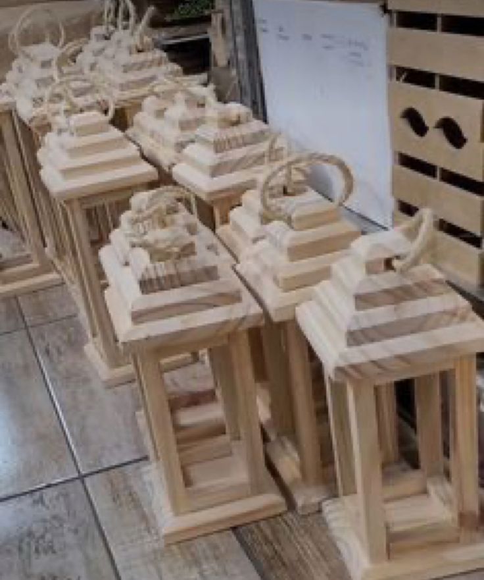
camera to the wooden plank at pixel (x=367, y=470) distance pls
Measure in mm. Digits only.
1390
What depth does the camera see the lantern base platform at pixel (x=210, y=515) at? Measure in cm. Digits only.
156.4
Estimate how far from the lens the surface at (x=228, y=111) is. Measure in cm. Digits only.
170.6
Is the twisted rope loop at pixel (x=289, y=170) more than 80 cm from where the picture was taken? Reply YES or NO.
YES
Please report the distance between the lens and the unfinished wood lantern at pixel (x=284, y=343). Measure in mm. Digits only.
1548
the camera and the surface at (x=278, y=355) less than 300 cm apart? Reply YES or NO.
YES
